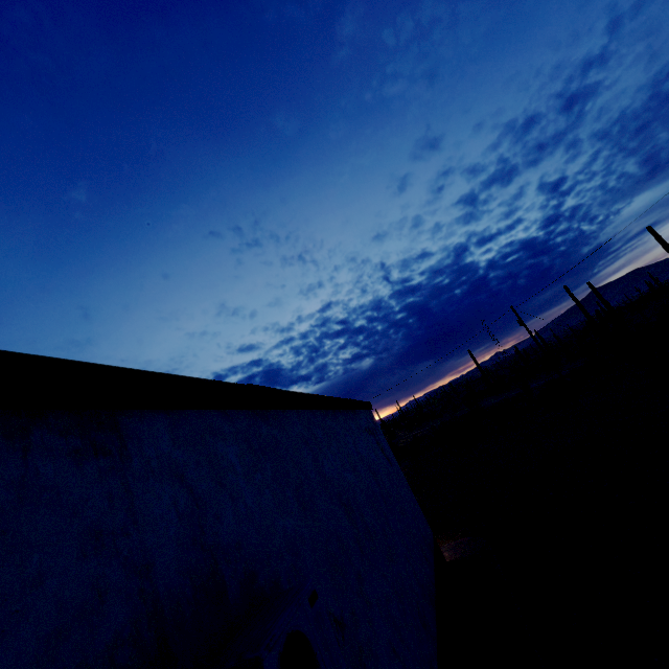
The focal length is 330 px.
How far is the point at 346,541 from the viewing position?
414cm

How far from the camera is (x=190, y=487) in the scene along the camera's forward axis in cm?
229

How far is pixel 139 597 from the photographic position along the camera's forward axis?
164 centimetres

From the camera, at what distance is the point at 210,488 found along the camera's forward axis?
97.0 inches

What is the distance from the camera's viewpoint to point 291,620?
189 cm

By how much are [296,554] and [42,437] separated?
232 centimetres

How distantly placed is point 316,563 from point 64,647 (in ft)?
7.78

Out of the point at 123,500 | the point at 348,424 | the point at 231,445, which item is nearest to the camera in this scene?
the point at 123,500

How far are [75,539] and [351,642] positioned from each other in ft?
9.38

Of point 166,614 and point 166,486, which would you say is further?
point 166,486

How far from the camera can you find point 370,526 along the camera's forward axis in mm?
5246

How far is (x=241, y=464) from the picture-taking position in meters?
2.97

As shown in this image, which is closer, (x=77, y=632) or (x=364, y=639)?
(x=77, y=632)

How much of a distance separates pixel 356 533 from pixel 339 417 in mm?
2513

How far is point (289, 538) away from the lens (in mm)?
3053

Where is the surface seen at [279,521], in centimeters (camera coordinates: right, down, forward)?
(-50, 171, 306)

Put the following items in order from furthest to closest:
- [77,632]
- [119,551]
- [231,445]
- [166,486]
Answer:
[231,445]
[166,486]
[119,551]
[77,632]

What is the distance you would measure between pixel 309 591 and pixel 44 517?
5.24 ft

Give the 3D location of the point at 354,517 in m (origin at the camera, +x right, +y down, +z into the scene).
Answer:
(0.29, 2.64, 4.82)

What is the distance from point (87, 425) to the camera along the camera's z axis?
184 centimetres

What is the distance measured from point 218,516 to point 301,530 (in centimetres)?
123

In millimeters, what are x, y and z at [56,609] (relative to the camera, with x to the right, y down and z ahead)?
(-1109, 1101, 1337)

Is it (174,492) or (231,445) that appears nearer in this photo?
(174,492)
